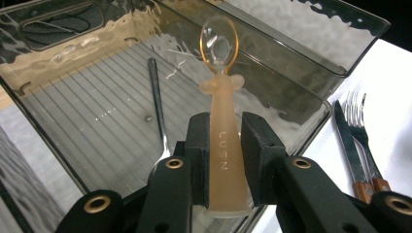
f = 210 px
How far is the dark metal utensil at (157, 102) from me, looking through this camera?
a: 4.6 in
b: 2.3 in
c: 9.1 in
c

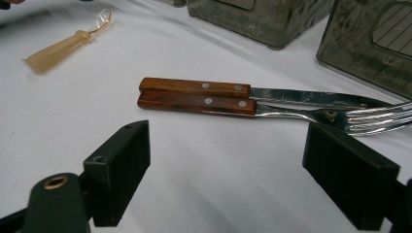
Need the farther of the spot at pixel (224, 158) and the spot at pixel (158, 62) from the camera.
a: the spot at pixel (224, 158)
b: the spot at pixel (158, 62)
b

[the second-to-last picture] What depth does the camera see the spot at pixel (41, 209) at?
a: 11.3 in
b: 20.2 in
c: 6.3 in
c

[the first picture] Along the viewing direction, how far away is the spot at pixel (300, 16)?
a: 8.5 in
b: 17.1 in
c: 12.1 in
c

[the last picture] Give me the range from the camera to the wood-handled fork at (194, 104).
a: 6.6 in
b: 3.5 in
a

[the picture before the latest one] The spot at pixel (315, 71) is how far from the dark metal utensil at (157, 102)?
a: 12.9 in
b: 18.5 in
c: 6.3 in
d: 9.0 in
c

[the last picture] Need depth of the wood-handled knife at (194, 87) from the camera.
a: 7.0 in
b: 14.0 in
a

